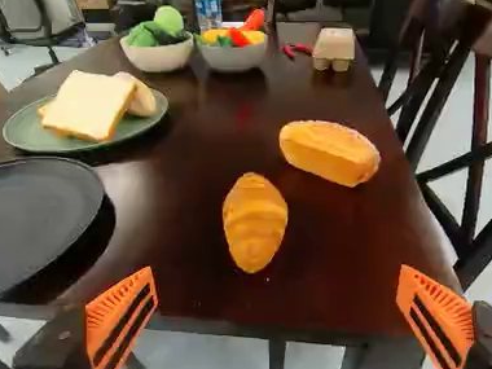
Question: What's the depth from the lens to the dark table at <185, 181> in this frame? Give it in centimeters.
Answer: 40.5

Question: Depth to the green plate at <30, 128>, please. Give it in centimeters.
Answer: 50.3

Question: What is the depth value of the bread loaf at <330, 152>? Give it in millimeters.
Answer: 373

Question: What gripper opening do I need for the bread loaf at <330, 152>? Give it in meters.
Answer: 0.069

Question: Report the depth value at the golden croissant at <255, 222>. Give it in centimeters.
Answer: 29.4

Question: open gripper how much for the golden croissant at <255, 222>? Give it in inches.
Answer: 2.5

